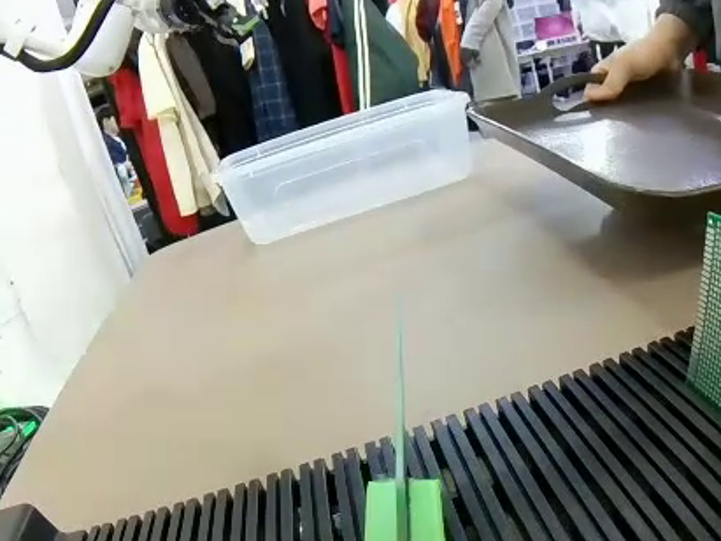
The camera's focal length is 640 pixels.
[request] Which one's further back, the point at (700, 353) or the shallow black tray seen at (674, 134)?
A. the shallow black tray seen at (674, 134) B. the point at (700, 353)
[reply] A
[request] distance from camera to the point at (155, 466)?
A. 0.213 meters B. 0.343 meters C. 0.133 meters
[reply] B
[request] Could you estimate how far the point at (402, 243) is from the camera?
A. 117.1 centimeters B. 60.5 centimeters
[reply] B
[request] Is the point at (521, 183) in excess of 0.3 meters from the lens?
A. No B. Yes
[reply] B
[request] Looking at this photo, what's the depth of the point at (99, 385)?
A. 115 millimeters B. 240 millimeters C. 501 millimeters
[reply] C
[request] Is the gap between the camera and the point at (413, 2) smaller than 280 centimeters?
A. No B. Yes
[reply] A
